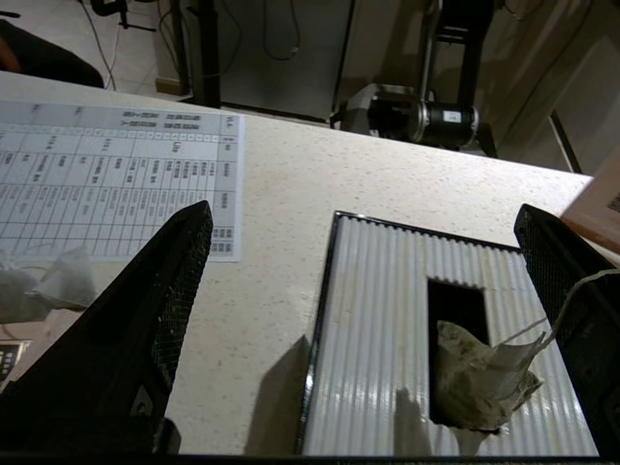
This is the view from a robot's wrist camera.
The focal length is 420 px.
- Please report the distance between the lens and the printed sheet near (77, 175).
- approx. 42.1 cm
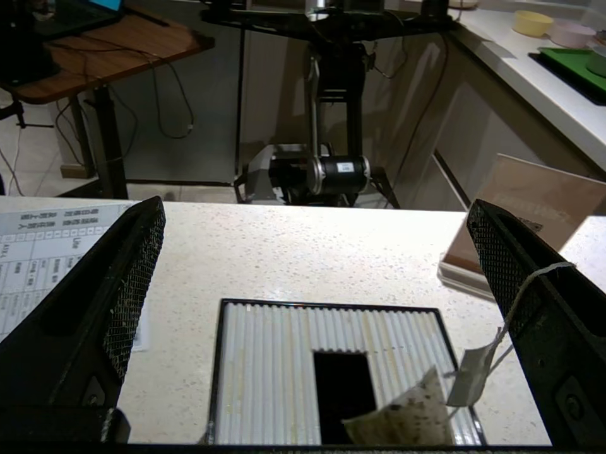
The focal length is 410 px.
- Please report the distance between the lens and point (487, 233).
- approx. 11.3 cm
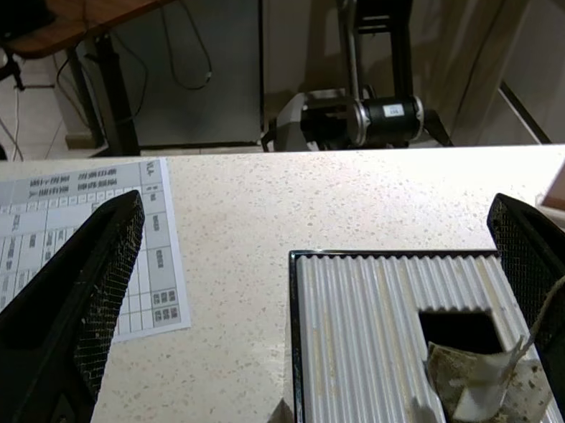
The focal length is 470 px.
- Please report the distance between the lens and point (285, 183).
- approx. 46.4 cm
